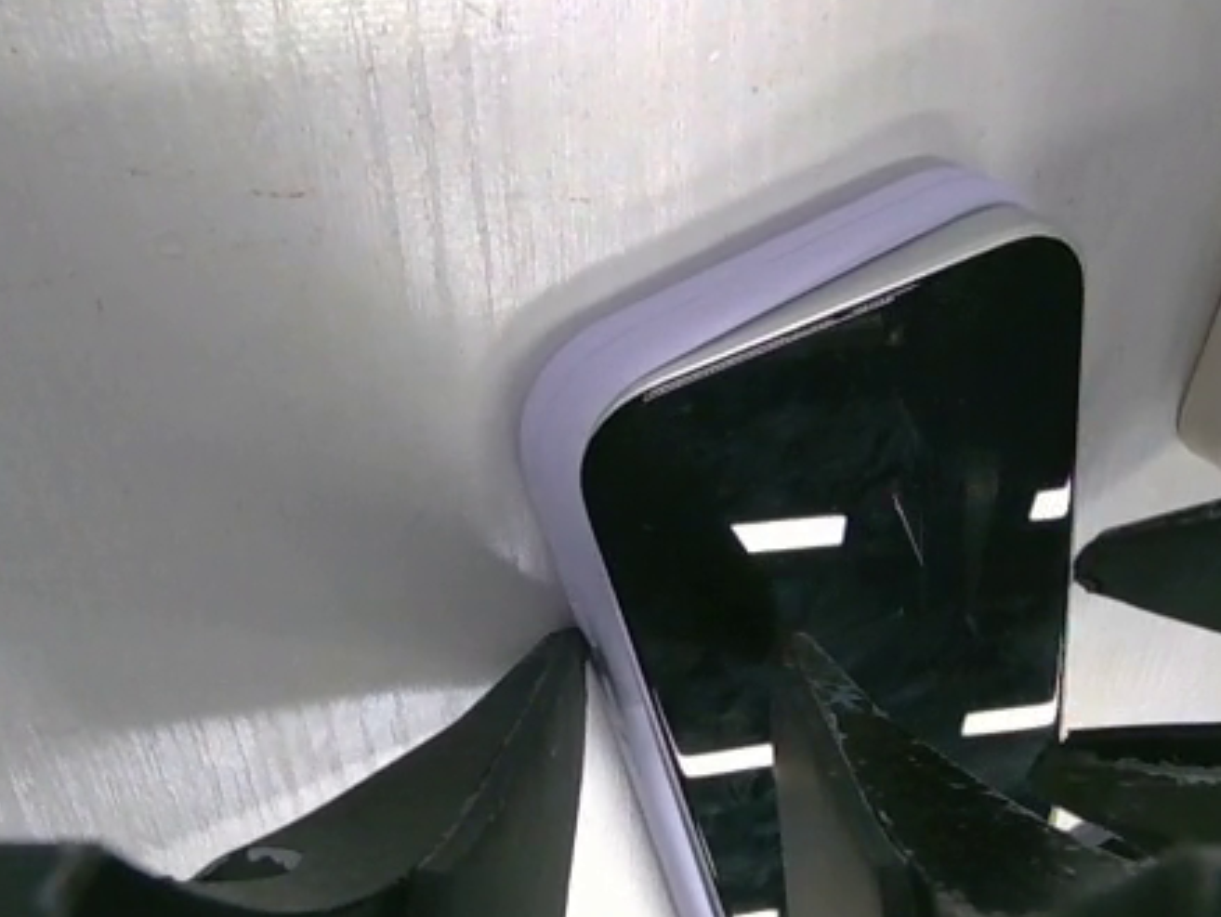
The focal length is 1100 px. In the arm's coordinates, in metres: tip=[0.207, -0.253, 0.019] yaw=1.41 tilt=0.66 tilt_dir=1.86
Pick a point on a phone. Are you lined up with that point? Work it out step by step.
Phone: pixel (820, 438)
Going straight down, the gripper lands at: (673, 653)
Error right in the image ≈ 0.016 m
Error up in the image ≈ 0.032 m
Image right, in the arm's axes = (cos(yaw), sin(yaw)) = (cos(1.41), sin(1.41)) = (0.160, 0.987)
Image up, in the arm's axes = (-sin(yaw), cos(yaw)) = (-0.987, 0.160)
Move = error right · image right + error up · image up = 0.016 · (0.160, 0.987) + 0.032 · (-0.987, 0.160) = (-0.029, 0.021) m
New position = tip + move = (0.207, -0.253) + (-0.029, 0.021) = (0.178, -0.232) m
Distance to move = √((-0.029)² + 0.021²) = 0.036 m
Lined up (within 0.02 m)? 0.036 ≥ 0.02, so no
